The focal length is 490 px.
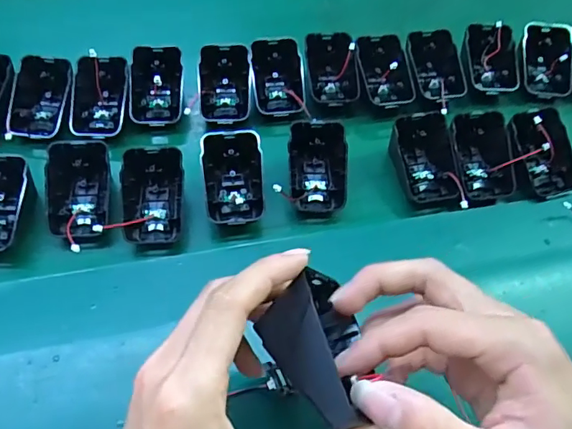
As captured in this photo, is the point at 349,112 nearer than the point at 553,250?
No

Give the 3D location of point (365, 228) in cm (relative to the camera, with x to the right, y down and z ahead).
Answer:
(6.1, 1.1, 38.4)

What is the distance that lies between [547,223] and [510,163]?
5.4cm

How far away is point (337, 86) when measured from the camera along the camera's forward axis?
0.450m

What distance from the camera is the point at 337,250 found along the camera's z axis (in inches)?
15.00

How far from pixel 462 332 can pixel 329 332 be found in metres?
0.069

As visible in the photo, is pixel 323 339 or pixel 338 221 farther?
pixel 338 221

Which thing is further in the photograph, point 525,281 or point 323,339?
point 525,281

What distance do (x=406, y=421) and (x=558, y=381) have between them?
6.1 centimetres

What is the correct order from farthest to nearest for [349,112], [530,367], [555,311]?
[349,112] > [555,311] > [530,367]

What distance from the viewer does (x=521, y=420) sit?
0.633 ft

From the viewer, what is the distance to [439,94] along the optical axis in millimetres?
452

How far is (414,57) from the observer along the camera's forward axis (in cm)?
45.8

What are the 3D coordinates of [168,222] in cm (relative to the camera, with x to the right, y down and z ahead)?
(-8.7, 0.6, 35.9)

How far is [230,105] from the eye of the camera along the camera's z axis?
17.03 inches

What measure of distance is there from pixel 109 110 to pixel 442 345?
0.333 m

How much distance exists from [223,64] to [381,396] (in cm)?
32.7

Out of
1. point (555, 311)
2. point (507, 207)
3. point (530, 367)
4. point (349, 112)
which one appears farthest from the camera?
point (349, 112)

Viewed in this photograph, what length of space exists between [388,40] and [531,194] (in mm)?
184

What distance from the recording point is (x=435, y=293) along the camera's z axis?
23.3 centimetres

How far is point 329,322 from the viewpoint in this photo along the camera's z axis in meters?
0.251

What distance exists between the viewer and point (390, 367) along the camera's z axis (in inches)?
9.88

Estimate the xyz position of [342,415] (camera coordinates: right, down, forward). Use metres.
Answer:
(0.022, 0.080, 0.196)
